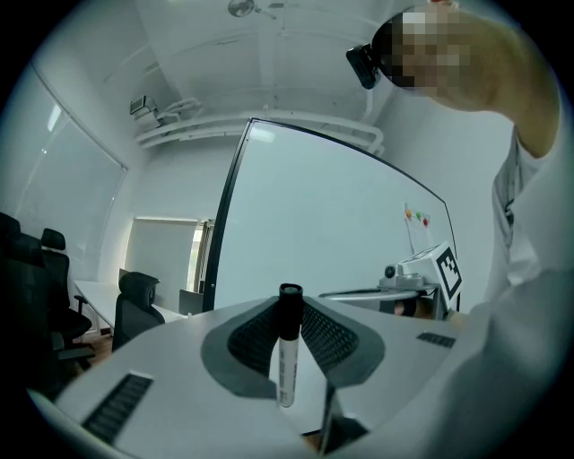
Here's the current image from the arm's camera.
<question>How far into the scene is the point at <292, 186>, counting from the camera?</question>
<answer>11.8in</answer>
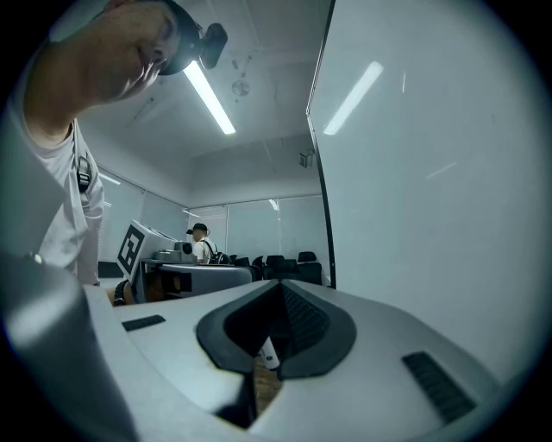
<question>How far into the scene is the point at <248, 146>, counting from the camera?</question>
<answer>109.2in</answer>
